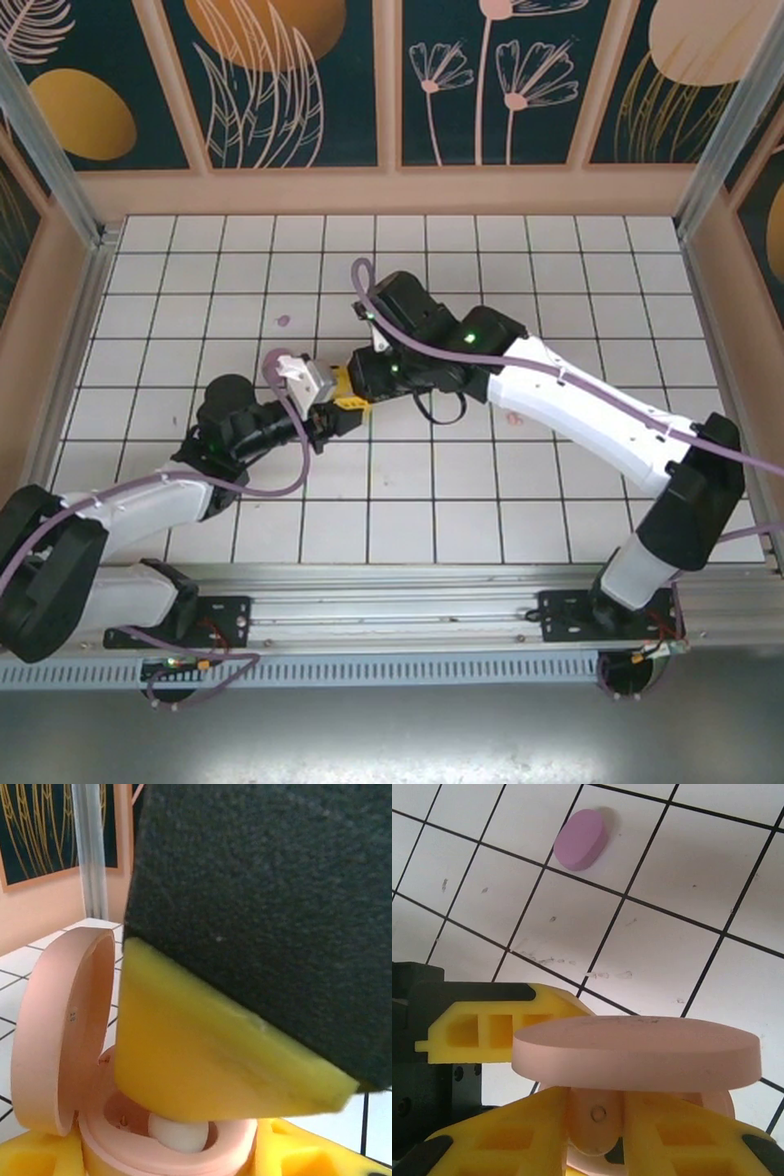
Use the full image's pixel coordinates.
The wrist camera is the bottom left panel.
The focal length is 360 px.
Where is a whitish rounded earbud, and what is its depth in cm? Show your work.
Pixel: (176, 1132)
Edge pixels: (149, 1130), (206, 1139)
Apparent size = √((206 - 149)² + (1139 - 1130)²) = 58 px
Real size ≈ 1.2 cm
Distance from the camera = focal length × real size / apparent size = 360 × 1.2 / 58 = 7.4 cm
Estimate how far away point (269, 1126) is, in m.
0.08
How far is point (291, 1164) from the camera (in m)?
0.07
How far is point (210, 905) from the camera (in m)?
0.04
